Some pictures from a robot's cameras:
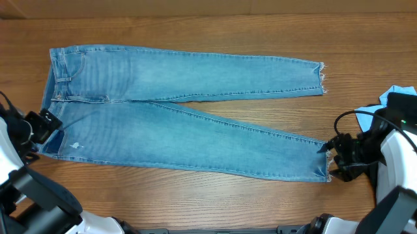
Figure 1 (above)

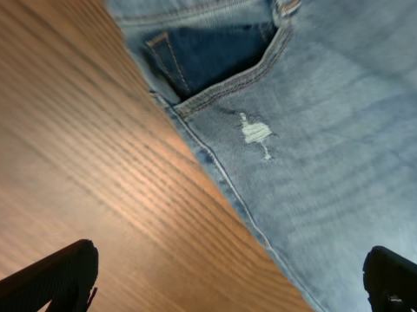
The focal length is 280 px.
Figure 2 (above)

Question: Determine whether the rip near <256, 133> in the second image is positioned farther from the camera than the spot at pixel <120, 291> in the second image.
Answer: no

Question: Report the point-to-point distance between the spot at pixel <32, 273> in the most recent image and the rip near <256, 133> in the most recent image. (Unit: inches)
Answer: 6.0

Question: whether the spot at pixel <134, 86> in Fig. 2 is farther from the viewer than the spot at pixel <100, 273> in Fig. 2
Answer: no

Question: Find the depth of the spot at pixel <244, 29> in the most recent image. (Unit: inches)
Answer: 6.5

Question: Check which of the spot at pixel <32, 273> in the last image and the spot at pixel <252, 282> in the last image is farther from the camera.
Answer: spot at pixel <252, 282> in the last image

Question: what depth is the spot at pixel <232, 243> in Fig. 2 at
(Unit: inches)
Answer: 9.4

